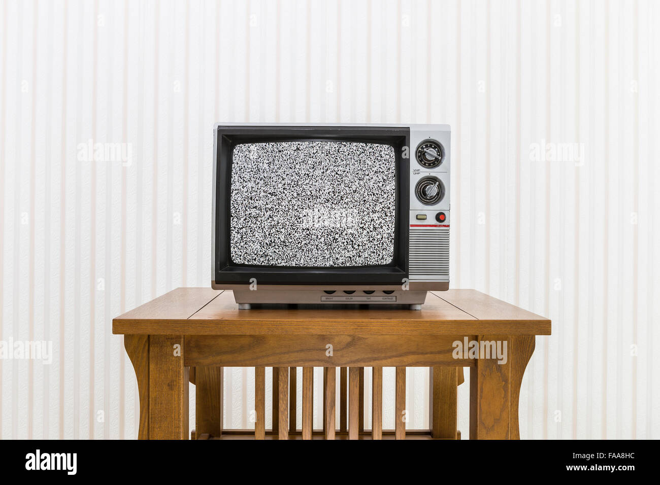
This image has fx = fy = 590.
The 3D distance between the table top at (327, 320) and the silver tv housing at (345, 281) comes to 8.4 cm.
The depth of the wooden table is 90.3 cm.
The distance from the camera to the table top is 88.6 cm.
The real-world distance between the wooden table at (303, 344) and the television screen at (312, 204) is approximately 21.7 cm.
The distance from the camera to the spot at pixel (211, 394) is 122.4 cm.
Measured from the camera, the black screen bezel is 94.3 cm away.
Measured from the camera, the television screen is 93.8 cm away.
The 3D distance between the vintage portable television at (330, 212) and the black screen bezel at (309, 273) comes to 10.2 cm.
